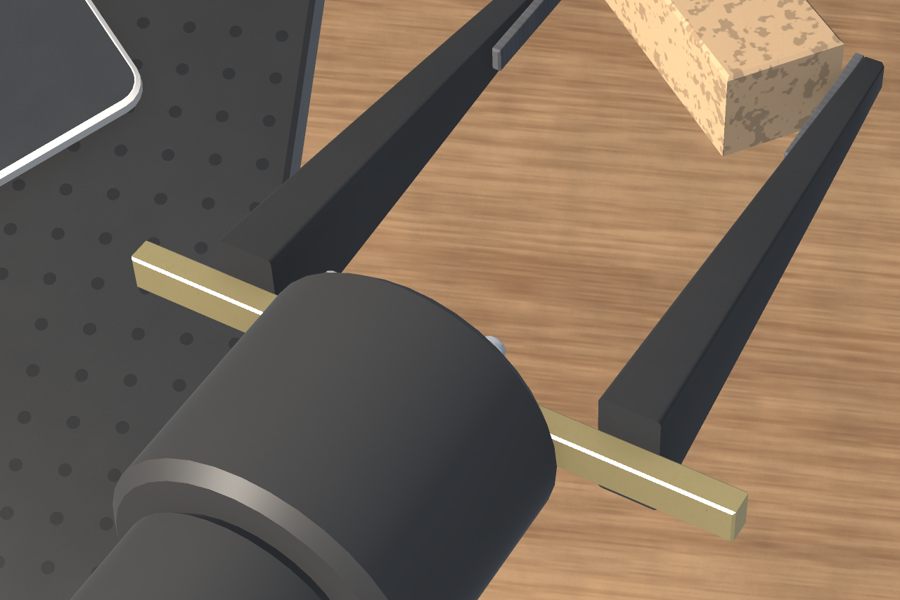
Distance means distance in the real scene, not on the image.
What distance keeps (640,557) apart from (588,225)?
268 millimetres

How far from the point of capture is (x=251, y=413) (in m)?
0.397

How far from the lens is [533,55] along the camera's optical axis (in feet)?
6.126

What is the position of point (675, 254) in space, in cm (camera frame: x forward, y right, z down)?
(180.6, 17.5, -3.5)

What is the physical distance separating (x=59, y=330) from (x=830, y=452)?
105.1 centimetres

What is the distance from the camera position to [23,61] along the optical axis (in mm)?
818

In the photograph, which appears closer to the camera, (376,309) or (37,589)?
(376,309)

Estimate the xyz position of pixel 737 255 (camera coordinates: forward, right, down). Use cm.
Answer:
(44.9, 5.5, -0.9)

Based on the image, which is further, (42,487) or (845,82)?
(42,487)

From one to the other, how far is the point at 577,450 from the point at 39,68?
1.445 ft

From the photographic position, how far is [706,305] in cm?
43.8

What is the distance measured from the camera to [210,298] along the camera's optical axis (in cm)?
45.6

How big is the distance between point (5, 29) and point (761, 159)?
3.570ft

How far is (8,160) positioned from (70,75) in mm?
38

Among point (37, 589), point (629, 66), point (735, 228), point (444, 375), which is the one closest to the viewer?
point (444, 375)

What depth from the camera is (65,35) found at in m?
0.821

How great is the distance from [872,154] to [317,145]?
0.439m

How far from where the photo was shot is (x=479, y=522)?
40.5 centimetres

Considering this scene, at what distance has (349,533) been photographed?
385 mm

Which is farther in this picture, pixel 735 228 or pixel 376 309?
pixel 735 228

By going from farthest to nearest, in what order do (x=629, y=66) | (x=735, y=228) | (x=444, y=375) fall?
(x=629, y=66), (x=735, y=228), (x=444, y=375)

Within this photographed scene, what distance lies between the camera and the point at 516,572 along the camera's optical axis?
5.644 ft

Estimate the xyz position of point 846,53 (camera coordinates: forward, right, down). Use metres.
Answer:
(1.864, 0.319, -0.198)
